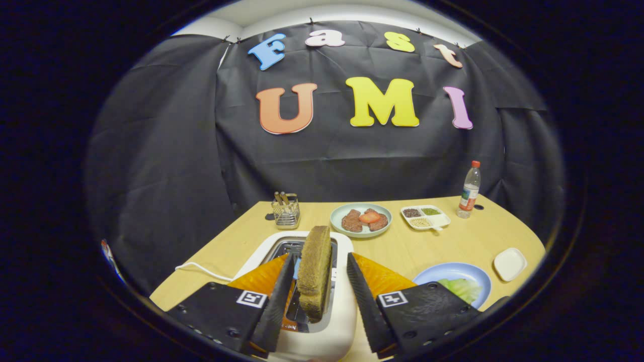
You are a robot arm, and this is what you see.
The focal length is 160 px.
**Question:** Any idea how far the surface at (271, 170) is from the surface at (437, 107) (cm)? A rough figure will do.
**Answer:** About 98cm.

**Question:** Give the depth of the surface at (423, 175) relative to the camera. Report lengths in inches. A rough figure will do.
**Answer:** About 29in.

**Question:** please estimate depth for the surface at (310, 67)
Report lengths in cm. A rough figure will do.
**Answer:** About 63cm.

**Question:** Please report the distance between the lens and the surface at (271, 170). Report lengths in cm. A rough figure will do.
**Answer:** About 80cm.

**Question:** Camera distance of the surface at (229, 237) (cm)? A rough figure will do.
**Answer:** About 45cm.

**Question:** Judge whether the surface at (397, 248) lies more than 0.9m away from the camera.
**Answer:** No.

